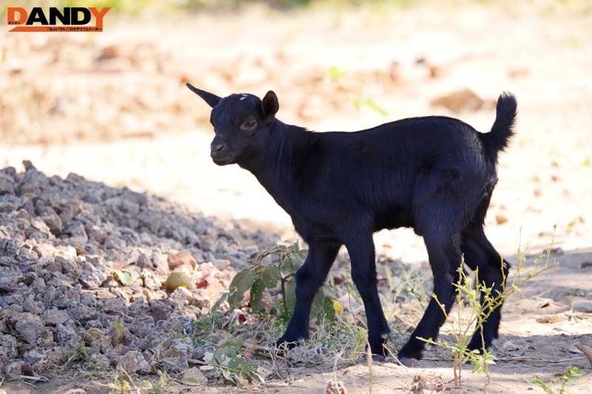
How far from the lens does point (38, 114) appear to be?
82.5ft

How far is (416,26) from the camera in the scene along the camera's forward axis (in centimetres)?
3809

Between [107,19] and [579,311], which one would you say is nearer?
[579,311]

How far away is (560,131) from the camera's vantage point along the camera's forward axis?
2178 centimetres

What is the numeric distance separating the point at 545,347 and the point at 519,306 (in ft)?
6.79

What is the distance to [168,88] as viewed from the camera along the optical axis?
26562 mm

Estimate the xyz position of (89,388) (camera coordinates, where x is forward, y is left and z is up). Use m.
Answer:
(8.45, 1.15, -1.07)

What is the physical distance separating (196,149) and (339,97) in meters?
5.43

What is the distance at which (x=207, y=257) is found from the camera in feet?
43.0

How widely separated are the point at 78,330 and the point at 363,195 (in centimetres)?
202

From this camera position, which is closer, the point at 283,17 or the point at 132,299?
the point at 132,299

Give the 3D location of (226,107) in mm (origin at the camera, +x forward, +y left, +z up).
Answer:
(9797, 449, 582)

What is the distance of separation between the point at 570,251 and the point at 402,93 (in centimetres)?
1396

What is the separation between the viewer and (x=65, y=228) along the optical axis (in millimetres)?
12445

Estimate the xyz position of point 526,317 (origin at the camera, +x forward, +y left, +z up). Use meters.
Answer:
(11.68, -1.78, -0.93)

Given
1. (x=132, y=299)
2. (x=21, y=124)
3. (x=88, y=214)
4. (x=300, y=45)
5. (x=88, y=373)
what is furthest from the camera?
(x=300, y=45)

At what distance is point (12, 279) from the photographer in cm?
1004

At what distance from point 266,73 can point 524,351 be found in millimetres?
18782

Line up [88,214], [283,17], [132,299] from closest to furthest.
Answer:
[132,299] → [88,214] → [283,17]

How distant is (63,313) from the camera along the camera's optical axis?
9.74 metres

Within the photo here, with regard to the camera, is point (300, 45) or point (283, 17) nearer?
point (300, 45)

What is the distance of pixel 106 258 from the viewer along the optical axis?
11.9m

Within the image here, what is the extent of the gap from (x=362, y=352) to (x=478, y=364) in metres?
1.90
